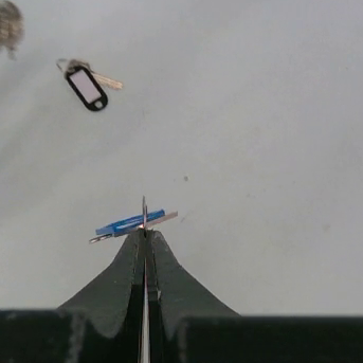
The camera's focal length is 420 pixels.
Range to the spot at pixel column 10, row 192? 12.7 inches
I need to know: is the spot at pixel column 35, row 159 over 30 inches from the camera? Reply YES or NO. NO
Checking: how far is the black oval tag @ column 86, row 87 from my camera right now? 14.4 inches
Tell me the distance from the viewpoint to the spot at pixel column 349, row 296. 14.1 inches
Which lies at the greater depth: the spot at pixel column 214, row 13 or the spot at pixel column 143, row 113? The spot at pixel column 214, row 13
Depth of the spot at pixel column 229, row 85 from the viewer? 15.8 inches
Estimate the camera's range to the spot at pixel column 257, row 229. 14.2 inches
